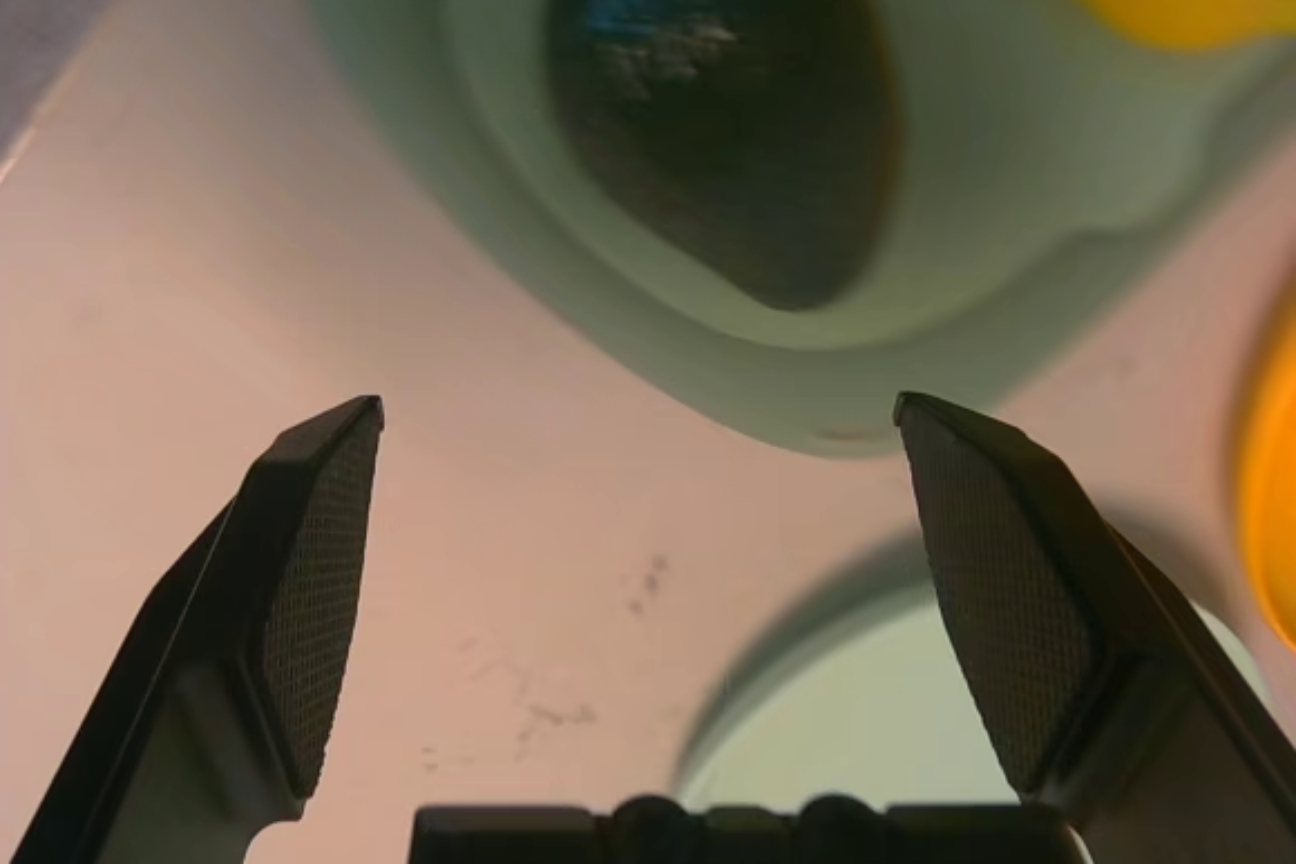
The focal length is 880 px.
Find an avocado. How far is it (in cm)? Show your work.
Position in the image: (725, 72)
Endpoints: (571, 140), (872, 23)
Apparent size = √((872 − 571)² + (140 − 23)²) = 323 px
Actual size ≈ 7.0 cm
Depth = focal length × actual size / apparent size = 880 × 7.0 / 323 = 19.1 cm
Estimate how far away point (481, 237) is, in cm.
20.0
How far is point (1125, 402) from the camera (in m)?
0.234
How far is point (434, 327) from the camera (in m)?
0.208
